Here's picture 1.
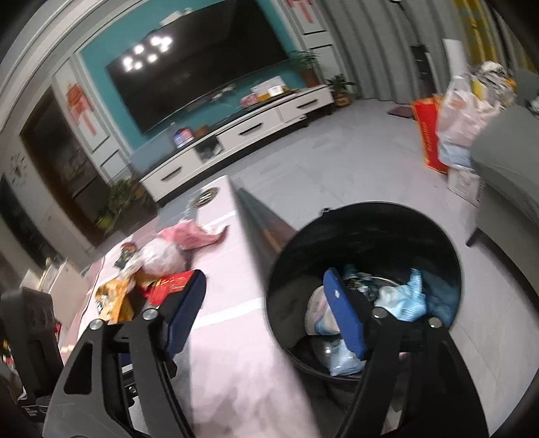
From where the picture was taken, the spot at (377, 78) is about 1.6m away.
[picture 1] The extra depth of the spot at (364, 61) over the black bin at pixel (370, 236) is 1.3m.
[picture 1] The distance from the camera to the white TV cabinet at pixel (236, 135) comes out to 1.8m.
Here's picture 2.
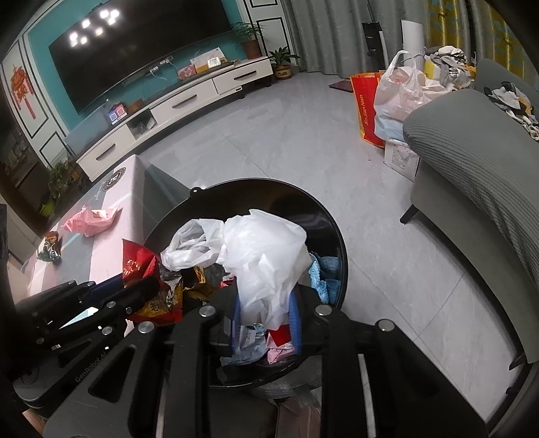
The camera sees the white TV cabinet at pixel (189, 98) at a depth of 1.5m.
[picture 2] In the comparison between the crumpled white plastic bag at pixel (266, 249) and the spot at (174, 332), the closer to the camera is the spot at (174, 332).
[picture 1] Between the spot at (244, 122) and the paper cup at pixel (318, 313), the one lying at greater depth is the spot at (244, 122).
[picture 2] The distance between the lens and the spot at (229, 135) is 1.3m.
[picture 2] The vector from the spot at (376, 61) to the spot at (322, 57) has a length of 0.9m.
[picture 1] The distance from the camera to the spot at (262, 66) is 1.7m.
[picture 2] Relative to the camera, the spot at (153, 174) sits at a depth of 0.5m.
